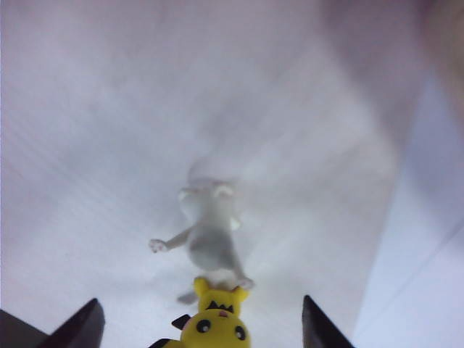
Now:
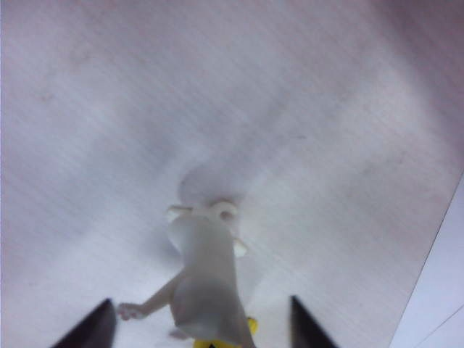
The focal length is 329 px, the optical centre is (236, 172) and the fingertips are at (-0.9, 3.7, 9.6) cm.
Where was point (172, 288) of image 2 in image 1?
[187, 234]
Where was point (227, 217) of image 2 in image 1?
[224, 196]
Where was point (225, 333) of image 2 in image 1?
[224, 258]
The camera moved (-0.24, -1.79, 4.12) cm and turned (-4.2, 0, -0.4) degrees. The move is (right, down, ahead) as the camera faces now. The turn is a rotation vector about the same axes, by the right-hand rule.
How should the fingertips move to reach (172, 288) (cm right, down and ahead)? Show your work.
In image 1: (187, 234)
Lens distortion: small
With the camera's turn undone = (187, 234) rotated by (4.2, 0, 0.4) degrees = (187, 209)
Parallax in y = 209 - 288 = -79 px
Pixels from centre = 209 - 172 = 37 px
Depth = (focal length * move down - pixels from centre * move ahead) / parallax = (329 * (-1.79) - 37 * 4.12) / (-79) = (-588.91 - 152.44) / (-79) = -741.35 / (-79) = 9.4 cm
Right of the camera = (x - centre x) * depth / focal length = (172 - 236) * 9.4 / 329 = -1.8 cm
Down from the camera = (y - centre y) * depth / focal length = (288 - 172) * 9.4 / 329 = 3.3 cm
From the fingertips = (right, down, depth) - fingertips = (-1.8, 3.3, 9.4) - (-0.9, 3.7, 9.6) = (-0.9, -0.4, -0.2) cm
If I closed now, would that point be between the fingertips? yes
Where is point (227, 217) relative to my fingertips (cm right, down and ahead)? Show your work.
In image 1: (224, 196)
Lens distortion: small
With the camera's turn undone = (224, 196) rotated by (4.2, 0, 0.4) degrees = (224, 172)
Parallax in y = 172 - 217 = -45 px
Pixels from centre = 172 - 172 = 0 px
Depth = (focal length * move down - pixels from centre * move ahead) / parallax = (329 * (-1.79) - 0 * 4.12) / (-45) = (-588.91 - 0) / (-45) = -588.91 / (-45) = 13.1 cm
Right of the camera = (x - centre x) * depth / focal length = (227 - 236) * 13.1 / 329 = -0.4 cm
Down from the camera = (y - centre y) * depth / focal length = (217 - 172) * 13.1 / 329 = 1.8 cm
From the fingertips = (right, down, depth) - fingertips = (-0.4, 1.8, 13.1) - (-0.9, 3.7, 9.6) = (0.5, -1.9, 3.5) cm
If I closed now, would that point be between the fingertips? no
